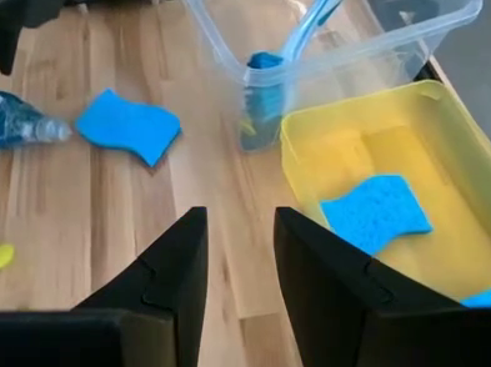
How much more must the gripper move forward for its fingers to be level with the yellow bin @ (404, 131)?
13.9 in or so.
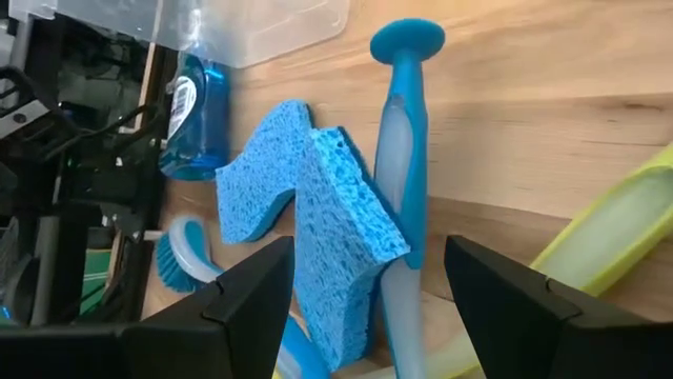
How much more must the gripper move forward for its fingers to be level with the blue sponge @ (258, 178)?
4.9 in or so.
